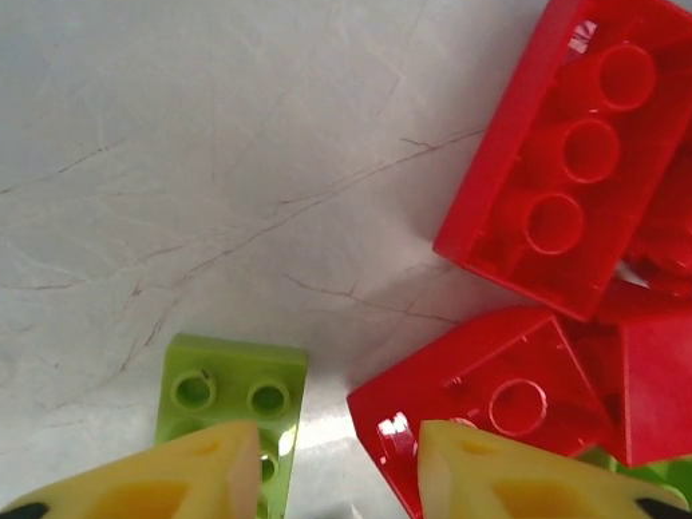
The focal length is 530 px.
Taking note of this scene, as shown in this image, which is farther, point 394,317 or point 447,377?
point 394,317

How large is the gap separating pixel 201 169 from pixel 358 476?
8.5cm

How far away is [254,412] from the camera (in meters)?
0.115

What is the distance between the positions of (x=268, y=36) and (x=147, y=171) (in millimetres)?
40

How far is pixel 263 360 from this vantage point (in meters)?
0.116

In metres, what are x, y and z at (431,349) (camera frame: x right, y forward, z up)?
(0.020, 0.122, -0.021)

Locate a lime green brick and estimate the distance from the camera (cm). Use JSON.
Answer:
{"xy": [233, 388], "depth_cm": 11.6}

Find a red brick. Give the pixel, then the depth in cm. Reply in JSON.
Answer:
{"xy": [490, 401], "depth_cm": 11.2}

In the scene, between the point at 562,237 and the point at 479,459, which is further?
the point at 562,237

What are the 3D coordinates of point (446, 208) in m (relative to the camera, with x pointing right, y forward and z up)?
(0.024, 0.126, 0.012)

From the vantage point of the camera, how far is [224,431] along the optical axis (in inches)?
3.30

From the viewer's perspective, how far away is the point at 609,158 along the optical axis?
0.106 metres

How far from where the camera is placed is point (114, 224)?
11.7 centimetres

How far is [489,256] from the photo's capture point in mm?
110

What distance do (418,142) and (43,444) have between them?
0.373ft

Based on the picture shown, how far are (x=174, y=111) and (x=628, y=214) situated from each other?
9.9 centimetres

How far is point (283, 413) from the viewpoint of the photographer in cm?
11.5

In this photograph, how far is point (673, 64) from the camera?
0.350 feet
